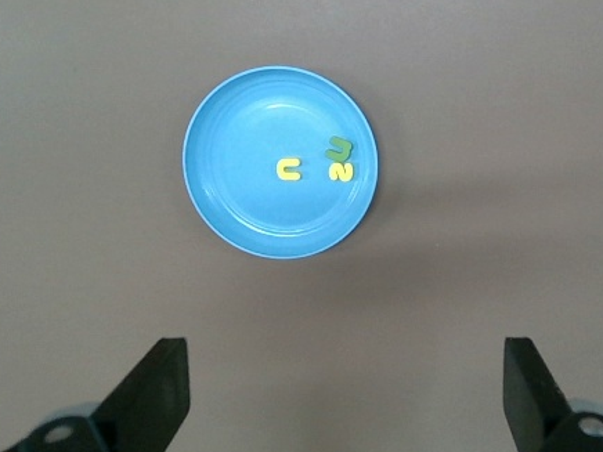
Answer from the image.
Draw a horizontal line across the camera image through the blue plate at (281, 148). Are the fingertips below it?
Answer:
yes
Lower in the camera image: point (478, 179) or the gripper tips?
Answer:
the gripper tips
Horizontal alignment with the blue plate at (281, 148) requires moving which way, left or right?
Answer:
left
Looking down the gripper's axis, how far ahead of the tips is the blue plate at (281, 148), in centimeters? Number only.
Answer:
39.7
